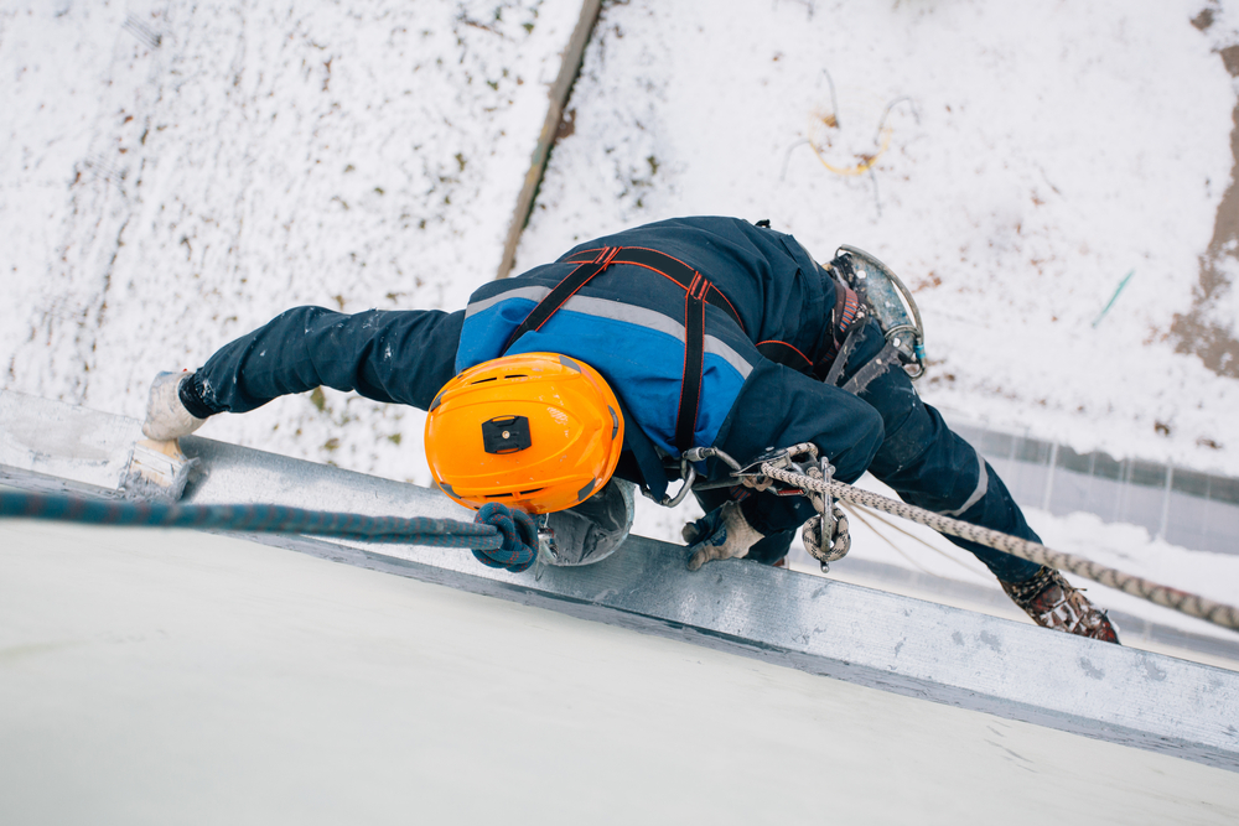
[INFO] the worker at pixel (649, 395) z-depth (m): 1.001
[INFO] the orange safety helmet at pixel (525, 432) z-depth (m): 0.906
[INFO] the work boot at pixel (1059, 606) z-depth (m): 1.465
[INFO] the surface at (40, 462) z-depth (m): 1.549
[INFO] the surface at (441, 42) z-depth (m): 1.984
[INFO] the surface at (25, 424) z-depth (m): 1.588
